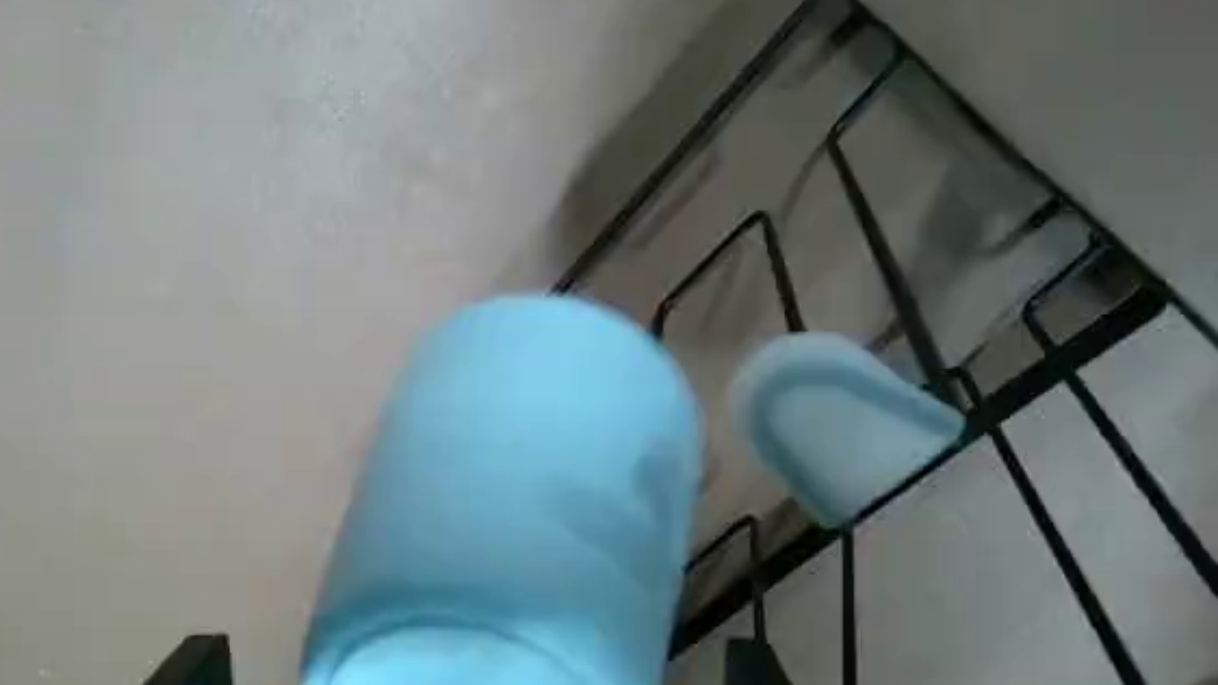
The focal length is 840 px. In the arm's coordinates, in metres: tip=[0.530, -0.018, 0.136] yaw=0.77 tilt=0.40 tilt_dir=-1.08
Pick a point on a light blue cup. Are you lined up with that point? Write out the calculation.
Light blue cup: at (503, 560)
Going straight down, the gripper lands at: (483, 651)
Gap right in the picture ≈ 0.007 m
Gap up in the picture ≈ 0.035 m
Picture right, in the arm's axes = (cos(yaw), sin(yaw)) = (cos(0.77), sin(0.77)) = (0.718, 0.696)
Picture up, in the arm's axes = (-sin(yaw), cos(yaw)) = (-0.696, 0.718)
Move = gap right * picture right + gap up * picture up = 0.007 * (0.718, 0.696) + 0.035 * (-0.696, 0.718) = (-0.019, 0.030) m
New position = tip + move = (0.530, -0.018) + (-0.019, 0.030) = (0.511, 0.012) m
Length of the move = sqrt((-0.019)^2 + 0.030^2) = 0.036 m
Lined up (within 0.02 m)? 0.036 >= 0.02, so no
